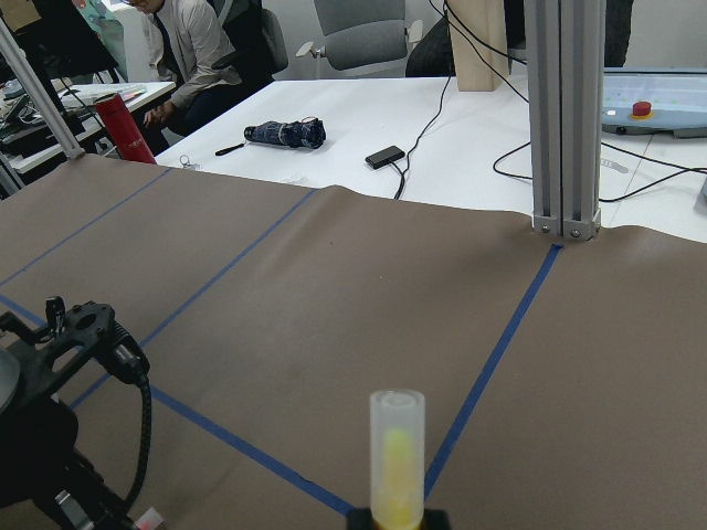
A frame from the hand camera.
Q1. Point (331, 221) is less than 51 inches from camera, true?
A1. yes

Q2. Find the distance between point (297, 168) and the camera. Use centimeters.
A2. ~115.2 centimeters

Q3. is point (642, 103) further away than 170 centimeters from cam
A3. no

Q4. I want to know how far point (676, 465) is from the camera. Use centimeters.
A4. ~36.3 centimeters

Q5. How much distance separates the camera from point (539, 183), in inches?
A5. ~21.8 inches

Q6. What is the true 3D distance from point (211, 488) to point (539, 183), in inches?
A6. ~17.6 inches

